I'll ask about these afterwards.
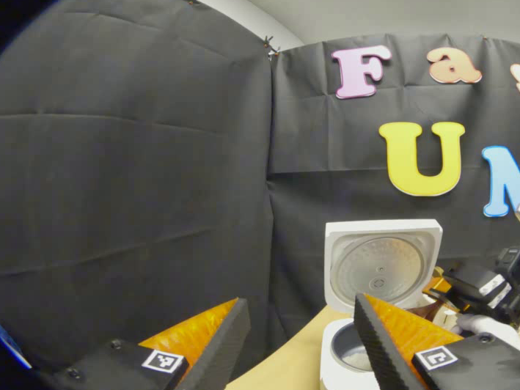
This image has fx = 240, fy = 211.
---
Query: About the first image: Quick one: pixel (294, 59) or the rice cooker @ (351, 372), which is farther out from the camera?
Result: pixel (294, 59)
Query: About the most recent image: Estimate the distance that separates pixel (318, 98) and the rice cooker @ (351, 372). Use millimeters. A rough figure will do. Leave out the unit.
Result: 1185
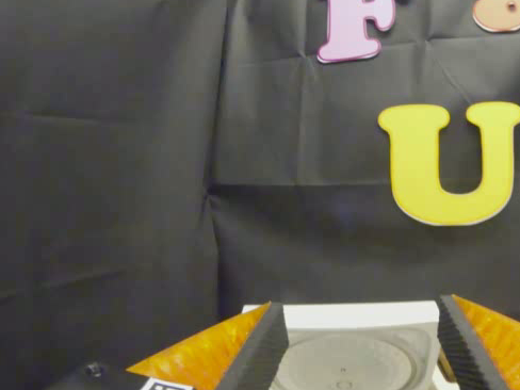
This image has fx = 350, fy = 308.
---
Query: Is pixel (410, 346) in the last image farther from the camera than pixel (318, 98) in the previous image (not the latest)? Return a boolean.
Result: False
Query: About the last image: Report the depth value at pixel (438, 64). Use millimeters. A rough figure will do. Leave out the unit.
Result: 732
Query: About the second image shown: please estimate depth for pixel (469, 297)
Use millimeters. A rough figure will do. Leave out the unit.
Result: 705
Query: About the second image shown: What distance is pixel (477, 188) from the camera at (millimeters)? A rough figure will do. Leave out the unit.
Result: 684
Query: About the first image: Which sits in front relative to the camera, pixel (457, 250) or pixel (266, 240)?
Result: pixel (457, 250)
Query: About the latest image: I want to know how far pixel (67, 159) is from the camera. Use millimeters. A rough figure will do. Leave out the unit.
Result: 690
